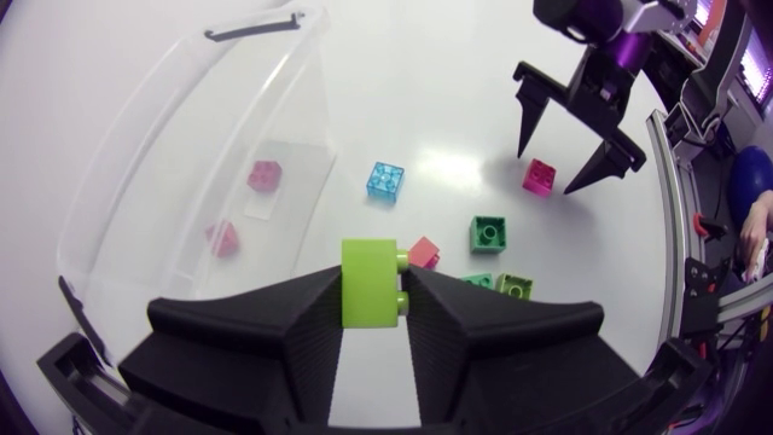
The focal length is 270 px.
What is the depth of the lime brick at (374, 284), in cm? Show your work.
True span ≈ 3.1 cm
Edges: (374, 239), (374, 328)
Span in pixels = 328 − 239 = 89 px
Distance = focal length × true span ÷ span in pixels = 270 × 3.1 ÷ 89 = 9.4 cm
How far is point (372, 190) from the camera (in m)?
0.284
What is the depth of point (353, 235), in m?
0.278
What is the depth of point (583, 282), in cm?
22.2
